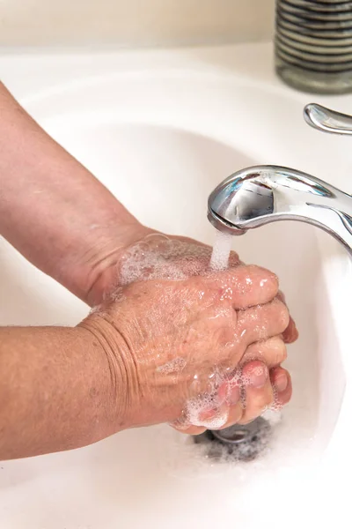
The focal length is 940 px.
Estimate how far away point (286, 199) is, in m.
0.547
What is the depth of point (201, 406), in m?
0.625
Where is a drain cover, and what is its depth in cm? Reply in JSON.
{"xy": [237, 441], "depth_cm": 68.6}
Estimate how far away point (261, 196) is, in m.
0.544
